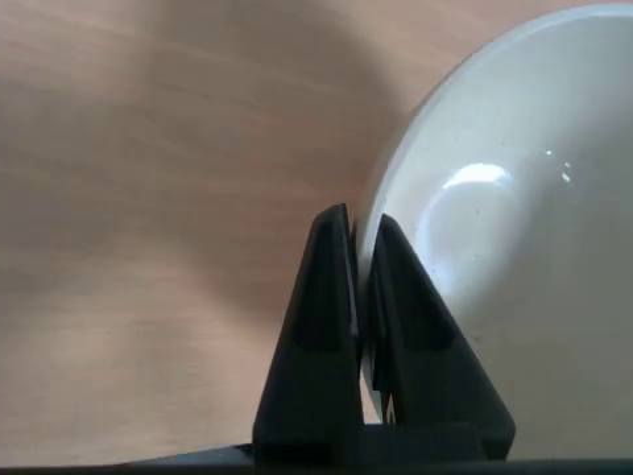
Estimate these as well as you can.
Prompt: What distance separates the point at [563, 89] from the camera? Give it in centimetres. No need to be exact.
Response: Roughly 14 cm.

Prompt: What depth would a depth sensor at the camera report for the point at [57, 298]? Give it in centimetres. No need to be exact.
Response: I'd estimate 13 cm.

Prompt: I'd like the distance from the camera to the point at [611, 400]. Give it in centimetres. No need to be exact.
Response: Roughly 15 cm from the viewpoint.

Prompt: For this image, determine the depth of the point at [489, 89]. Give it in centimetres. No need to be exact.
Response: Approximately 13 cm.

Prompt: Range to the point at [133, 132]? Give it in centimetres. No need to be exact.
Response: 15 cm.

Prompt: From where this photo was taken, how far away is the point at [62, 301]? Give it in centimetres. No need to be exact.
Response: Its depth is about 13 cm.

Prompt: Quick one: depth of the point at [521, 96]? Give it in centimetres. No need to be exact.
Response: Its depth is about 14 cm.

